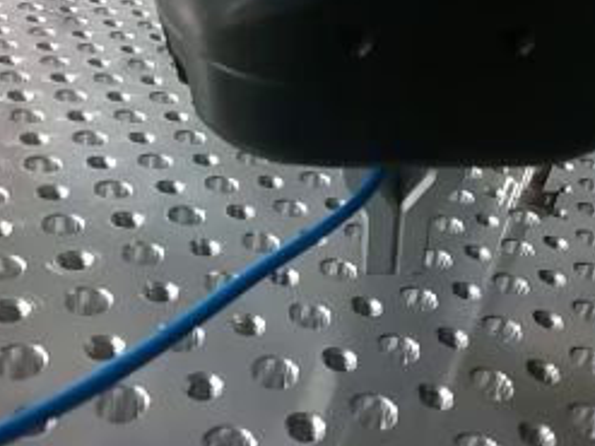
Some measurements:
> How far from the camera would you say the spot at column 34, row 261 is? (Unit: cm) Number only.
15.5
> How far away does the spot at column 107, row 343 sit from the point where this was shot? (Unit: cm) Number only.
13.8
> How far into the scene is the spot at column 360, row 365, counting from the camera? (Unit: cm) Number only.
14.5
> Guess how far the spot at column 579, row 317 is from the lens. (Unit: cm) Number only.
17.3
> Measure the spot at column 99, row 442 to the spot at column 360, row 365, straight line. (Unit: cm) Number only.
5.1
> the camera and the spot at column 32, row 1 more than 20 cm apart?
yes
